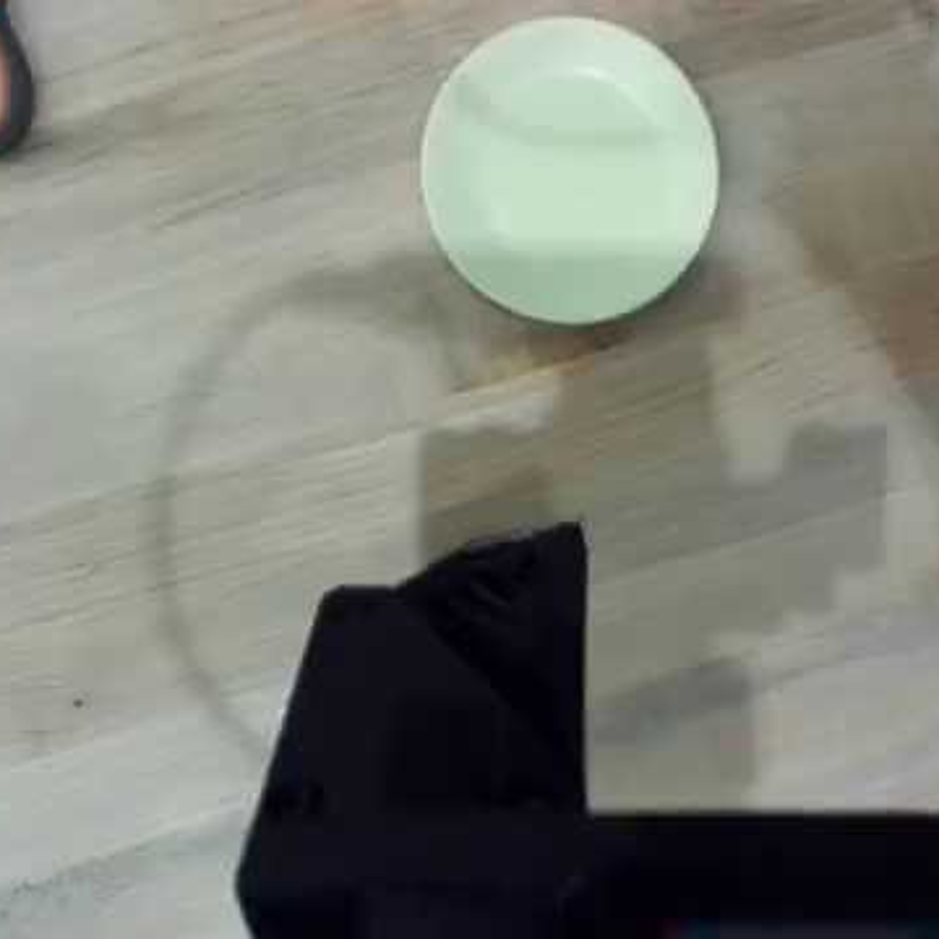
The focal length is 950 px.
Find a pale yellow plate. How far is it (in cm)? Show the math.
Location: (569, 144)
Edge pixels: (423, 170), (718, 170)
Size in pixels = 718 - 423 = 295 px
True size: about 11.4 cm
Depth = focal length * true size / size in pixels = 950 * 11.4 / 295 = 36.7 cm
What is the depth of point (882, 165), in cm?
38.6
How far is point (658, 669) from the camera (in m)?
0.400
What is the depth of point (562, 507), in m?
0.388
